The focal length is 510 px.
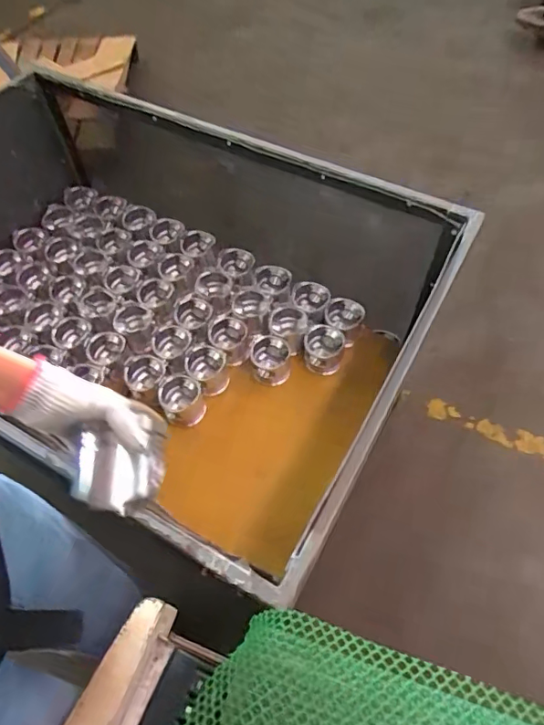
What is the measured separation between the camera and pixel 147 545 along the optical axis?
0.99 metres

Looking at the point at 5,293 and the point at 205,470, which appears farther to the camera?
the point at 5,293

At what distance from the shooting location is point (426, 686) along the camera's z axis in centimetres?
47.5

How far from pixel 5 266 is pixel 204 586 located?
0.91 m

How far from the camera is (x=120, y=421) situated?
18.85 inches

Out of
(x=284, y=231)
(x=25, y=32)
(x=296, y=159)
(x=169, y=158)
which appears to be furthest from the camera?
(x=25, y=32)

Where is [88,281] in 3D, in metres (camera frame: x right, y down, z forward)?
(-0.454, -0.199, 1.262)

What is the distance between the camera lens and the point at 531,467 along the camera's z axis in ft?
4.40

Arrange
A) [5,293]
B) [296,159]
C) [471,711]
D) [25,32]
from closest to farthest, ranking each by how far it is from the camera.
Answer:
[471,711]
[296,159]
[5,293]
[25,32]

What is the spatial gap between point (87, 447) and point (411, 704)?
0.38 metres

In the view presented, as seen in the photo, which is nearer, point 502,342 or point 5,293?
point 5,293

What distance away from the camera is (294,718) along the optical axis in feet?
1.51

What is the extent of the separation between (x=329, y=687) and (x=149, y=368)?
0.78m

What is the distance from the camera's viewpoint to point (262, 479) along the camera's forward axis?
1.06 m

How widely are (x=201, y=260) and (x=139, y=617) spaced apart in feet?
3.02

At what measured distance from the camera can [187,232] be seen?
4.344ft

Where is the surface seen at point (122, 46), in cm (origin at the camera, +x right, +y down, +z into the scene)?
(-63.1, -133.7, 216.2)

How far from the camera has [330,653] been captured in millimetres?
489

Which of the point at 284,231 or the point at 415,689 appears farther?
the point at 284,231

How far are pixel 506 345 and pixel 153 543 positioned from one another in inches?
47.37

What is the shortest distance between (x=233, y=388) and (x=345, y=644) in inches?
28.80

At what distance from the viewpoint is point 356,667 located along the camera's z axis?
483 millimetres

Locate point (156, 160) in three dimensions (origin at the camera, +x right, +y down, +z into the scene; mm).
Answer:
(-407, -712, 1802)
